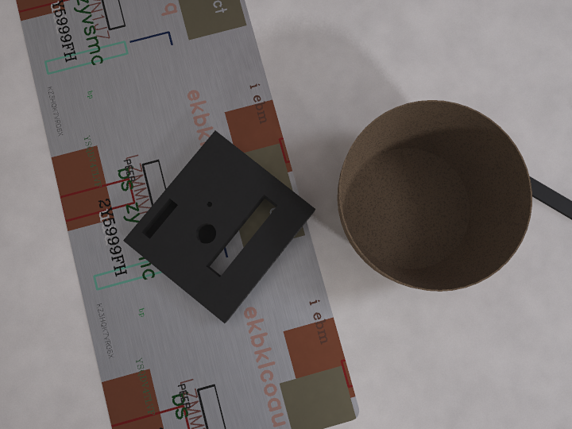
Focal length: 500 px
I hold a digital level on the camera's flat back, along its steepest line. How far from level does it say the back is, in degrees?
7°
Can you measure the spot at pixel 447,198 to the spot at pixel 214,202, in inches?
8.0 in
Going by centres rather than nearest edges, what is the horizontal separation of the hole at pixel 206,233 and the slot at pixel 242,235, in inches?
1.2 in
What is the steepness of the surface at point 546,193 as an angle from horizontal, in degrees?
0°
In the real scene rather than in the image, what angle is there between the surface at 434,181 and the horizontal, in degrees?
0°
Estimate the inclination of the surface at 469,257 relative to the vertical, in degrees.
15°
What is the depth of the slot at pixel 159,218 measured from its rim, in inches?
0.5 in
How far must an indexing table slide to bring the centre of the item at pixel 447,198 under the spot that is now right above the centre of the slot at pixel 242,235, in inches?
5.8 in
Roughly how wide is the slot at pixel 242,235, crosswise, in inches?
0.6 in
